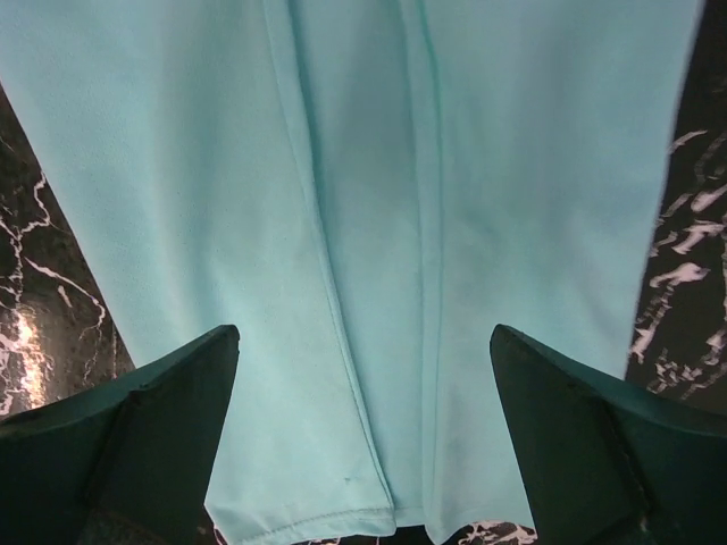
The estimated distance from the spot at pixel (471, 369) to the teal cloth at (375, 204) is 101 millimetres.
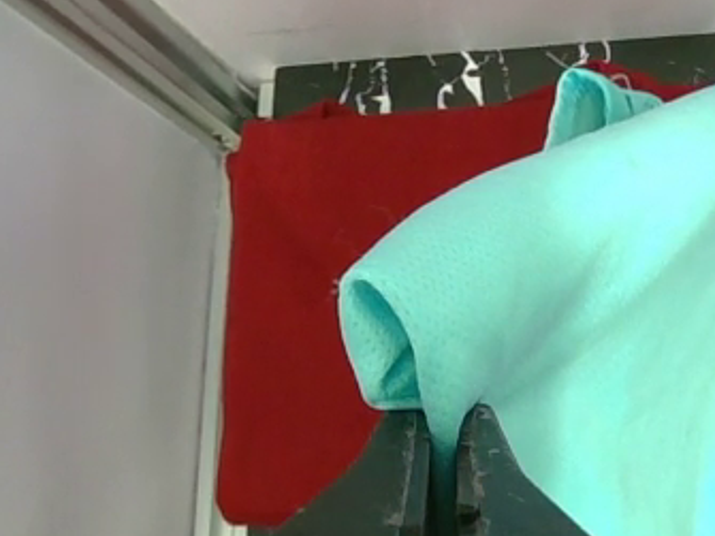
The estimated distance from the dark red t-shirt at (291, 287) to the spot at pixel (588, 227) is 277 millimetres.
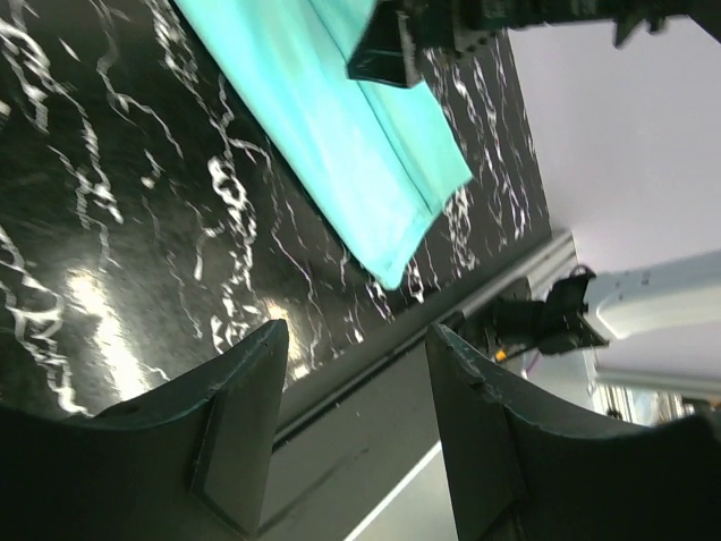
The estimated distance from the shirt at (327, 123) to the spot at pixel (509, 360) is 407 millimetres.
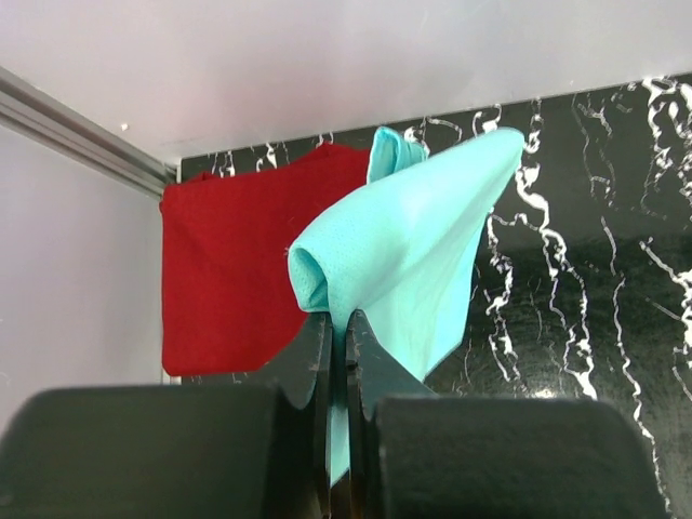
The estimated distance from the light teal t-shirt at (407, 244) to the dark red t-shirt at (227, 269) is 310 millimetres.
